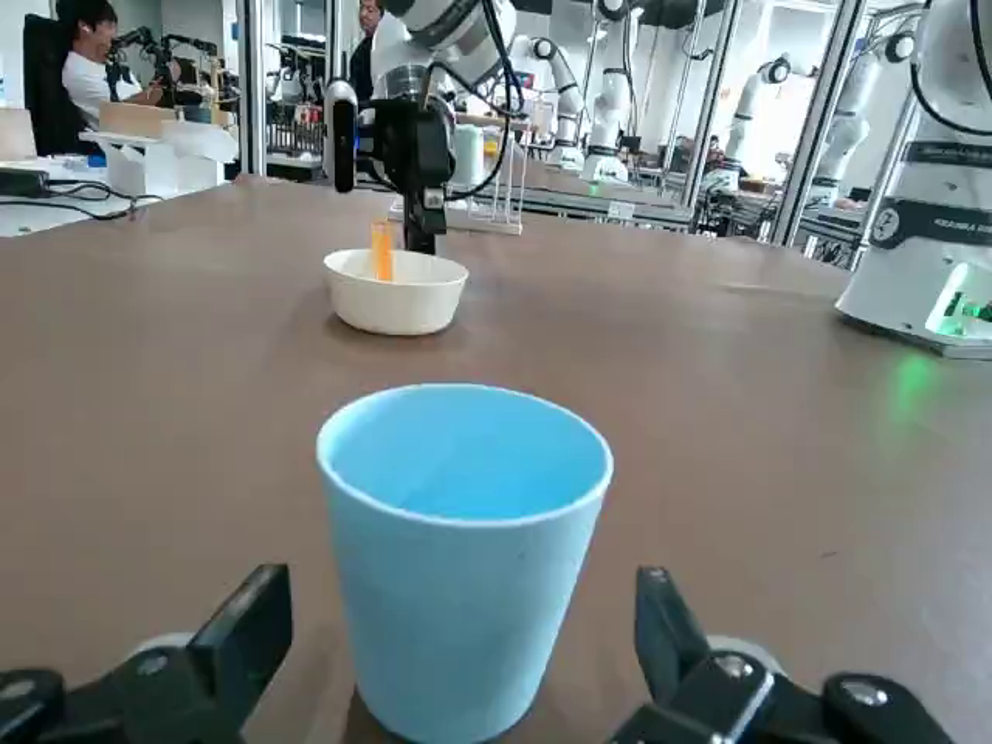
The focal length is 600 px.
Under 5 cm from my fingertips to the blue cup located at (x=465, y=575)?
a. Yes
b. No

a

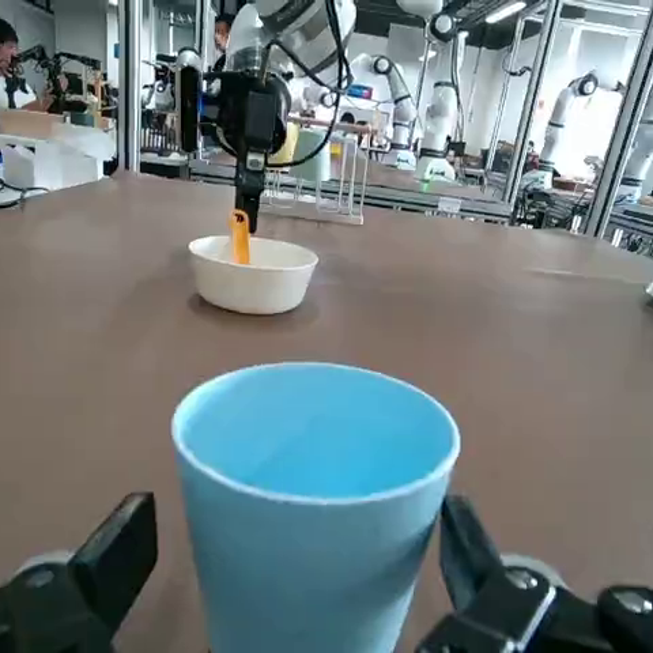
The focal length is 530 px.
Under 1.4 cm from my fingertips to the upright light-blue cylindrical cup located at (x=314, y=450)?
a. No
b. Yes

a

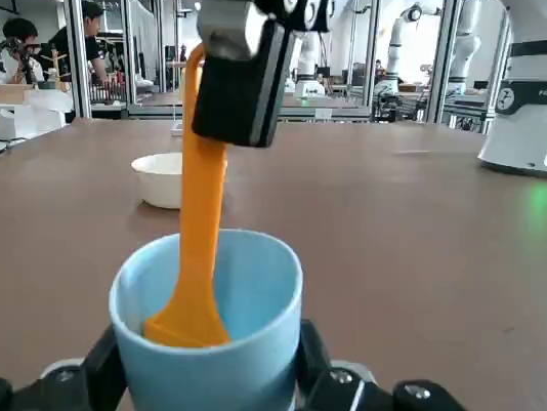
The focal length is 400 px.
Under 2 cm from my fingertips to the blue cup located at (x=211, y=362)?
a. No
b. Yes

a

